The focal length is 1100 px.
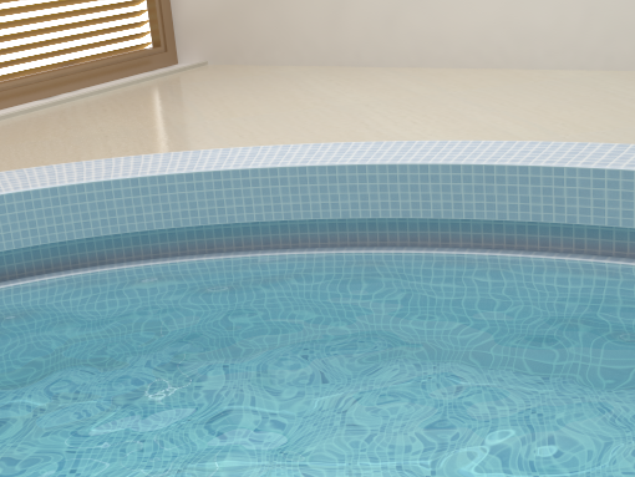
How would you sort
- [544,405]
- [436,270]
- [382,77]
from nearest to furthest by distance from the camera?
[544,405] → [436,270] → [382,77]

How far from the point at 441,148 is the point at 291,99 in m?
1.86

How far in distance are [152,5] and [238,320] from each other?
4134 millimetres

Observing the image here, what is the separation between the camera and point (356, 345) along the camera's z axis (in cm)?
320

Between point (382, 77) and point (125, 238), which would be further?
point (382, 77)

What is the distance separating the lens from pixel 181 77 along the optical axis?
6760mm

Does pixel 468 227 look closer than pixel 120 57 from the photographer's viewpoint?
Yes

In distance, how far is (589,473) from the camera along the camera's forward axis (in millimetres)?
2379

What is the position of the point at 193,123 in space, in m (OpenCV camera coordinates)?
(-0.58, -0.54, 5.31)

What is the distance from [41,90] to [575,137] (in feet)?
10.6

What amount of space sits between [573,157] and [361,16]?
3.06m

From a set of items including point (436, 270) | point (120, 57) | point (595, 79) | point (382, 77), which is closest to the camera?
point (436, 270)

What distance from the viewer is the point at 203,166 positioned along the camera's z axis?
160 inches

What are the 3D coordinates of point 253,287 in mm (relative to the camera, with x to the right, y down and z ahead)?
(-215, 165, 3777)

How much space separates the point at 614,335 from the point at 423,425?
2.44 ft

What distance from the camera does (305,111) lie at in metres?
5.41

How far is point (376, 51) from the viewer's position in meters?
6.59

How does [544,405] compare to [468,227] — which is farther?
[468,227]

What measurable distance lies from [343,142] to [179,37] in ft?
10.8

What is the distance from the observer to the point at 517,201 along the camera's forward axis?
149 inches

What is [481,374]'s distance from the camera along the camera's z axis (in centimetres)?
293

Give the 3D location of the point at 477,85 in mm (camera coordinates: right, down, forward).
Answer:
(839, -803, 5763)

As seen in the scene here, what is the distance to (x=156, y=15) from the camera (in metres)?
7.17
